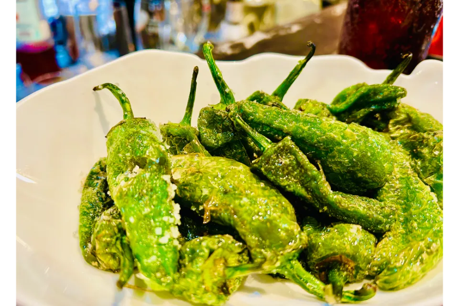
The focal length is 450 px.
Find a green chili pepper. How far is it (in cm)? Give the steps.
Location: (144, 193)
Edge pixels: (115, 86), (165, 288)
Apparent size = sqrt((165 - 115)^2 + (288 - 86)^2) = 208 px
Actual size: about 6.7 cm
Distance from the camera = focal length * actual size / apparent size = 450 * 6.7 / 208 = 14.5 cm
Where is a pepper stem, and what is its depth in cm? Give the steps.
Location: (218, 76)
Edge pixels: (204, 43), (229, 104)
Apparent size = sqrt((229 - 204)^2 + (104 - 43)^2) = 66 px
Actual size: about 2.7 cm
Distance from the camera = focal length * actual size / apparent size = 450 * 2.7 / 66 = 18.4 cm
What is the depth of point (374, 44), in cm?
27.2
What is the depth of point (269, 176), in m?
0.153
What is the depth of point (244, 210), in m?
0.144
